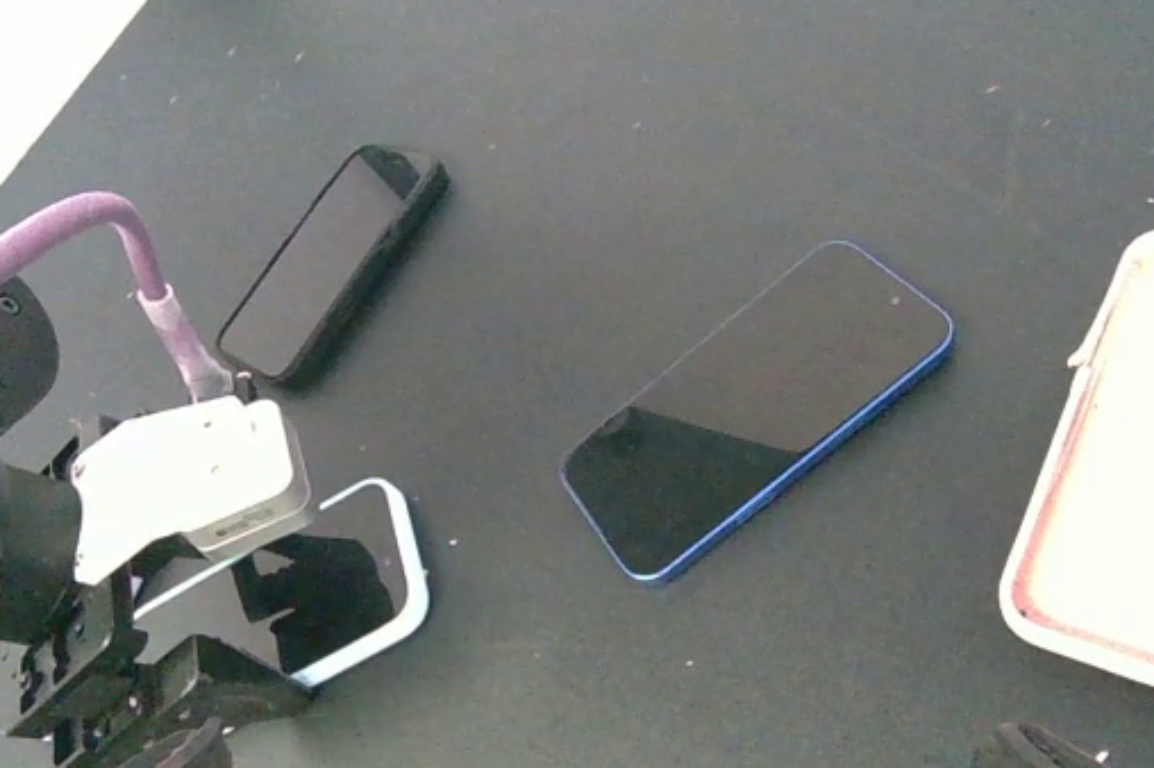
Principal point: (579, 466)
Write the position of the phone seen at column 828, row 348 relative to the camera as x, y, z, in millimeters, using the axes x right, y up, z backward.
(93, 44, -332)
